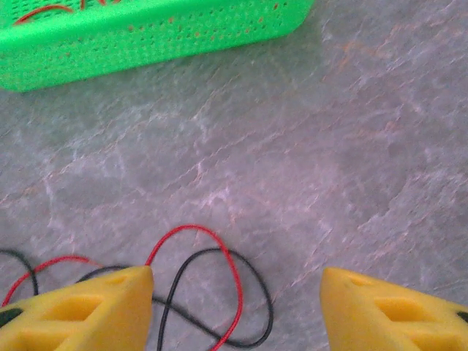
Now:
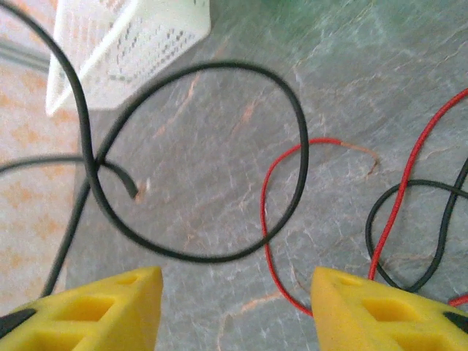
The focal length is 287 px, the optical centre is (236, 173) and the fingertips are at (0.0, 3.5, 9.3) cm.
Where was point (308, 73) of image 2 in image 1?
[59, 188]
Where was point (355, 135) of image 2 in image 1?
[100, 255]
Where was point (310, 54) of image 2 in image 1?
[62, 170]
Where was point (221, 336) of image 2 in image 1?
out of view
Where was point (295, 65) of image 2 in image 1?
[46, 177]
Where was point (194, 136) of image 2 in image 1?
out of view
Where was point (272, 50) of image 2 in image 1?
[21, 153]
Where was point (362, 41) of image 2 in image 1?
[108, 171]
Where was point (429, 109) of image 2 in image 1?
[153, 239]
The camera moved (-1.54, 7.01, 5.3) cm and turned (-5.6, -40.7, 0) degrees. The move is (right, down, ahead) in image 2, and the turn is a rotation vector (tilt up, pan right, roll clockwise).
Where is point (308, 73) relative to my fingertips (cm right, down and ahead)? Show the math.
In image 1: (59, 188)
Lens distortion: small
With the camera's turn undone = (59, 188) rotated by (5.6, 40.7, 0) degrees = (282, 159)
Parallax in y = 159 − 73 = 86 px
Pixels from centre = 159 − 173 = -14 px
Depth = (focal length × move down − pixels from centre × move ahead) / parallax = (287 × 7.01 − (-14) × 5.3) / 86 = (2011.87 − (-74.2)) / 86 = 2086.07 / 86 = 24.3 cm
Right of the camera = (x − centre x) × depth / focal length = (308 − 236) × 24.3 / 287 = 6.1 cm
Down from the camera = (y − centre y) × depth / focal length = (73 − 173) × 24.3 / 287 = -8.5 cm
Offset = (right, down, depth) − fingertips = (6.1, -8.5, 24.3) − (0.0, 3.5, 9.3) = (6.1, -12.0, 15.0) cm
If I closed now, would that point be between the fingertips? no
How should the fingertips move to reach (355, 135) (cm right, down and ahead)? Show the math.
In image 1: (100, 255)
Lens distortion: small
With the camera's turn undone = (100, 255) rotated by (5.6, 40.7, 0) degrees = (315, 220)
Parallax in y = 220 − 135 = 85 px
Pixels from centre = 220 − 173 = 47 px
Depth = (focal length × move down − pixels from centre × move ahead) / parallax = (287 × 7.01 − 47 × 5.3) / 85 = (2011.87 − 249.1) / 85 = 1762.77 / 85 = 20.7 cm
Right of the camera = (x − centre x) × depth / focal length = (355 − 236) × 20.7 / 287 = 8.6 cm
Down from the camera = (y − centre y) × depth / focal length = (135 − 173) × 20.7 / 287 = -2.7 cm
Offset = (right, down, depth) − fingertips = (8.6, -2.7, 20.7) − (0.0, 3.5, 9.3) = (8.6, -6.2, 11.4) cm
If I closed now, would that point be between the fingertips? no
